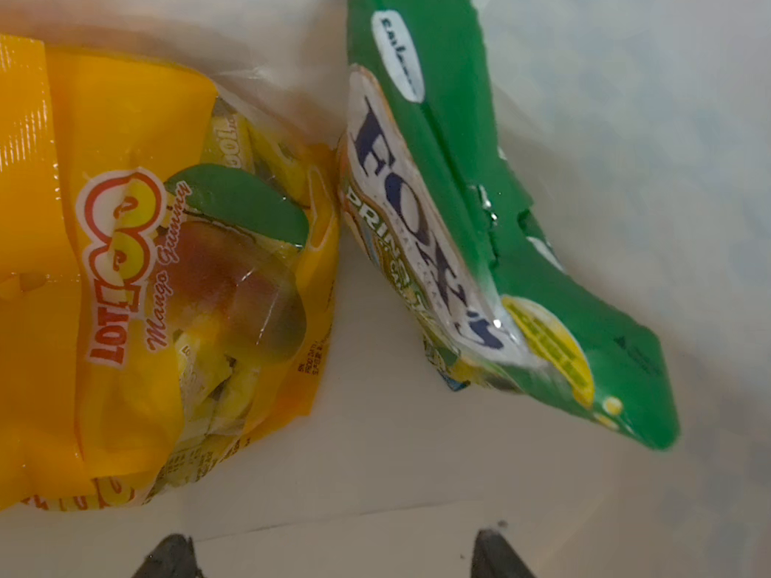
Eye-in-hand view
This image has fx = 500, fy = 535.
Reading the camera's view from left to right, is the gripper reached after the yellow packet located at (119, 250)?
yes
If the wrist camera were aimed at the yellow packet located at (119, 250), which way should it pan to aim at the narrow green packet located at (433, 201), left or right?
right
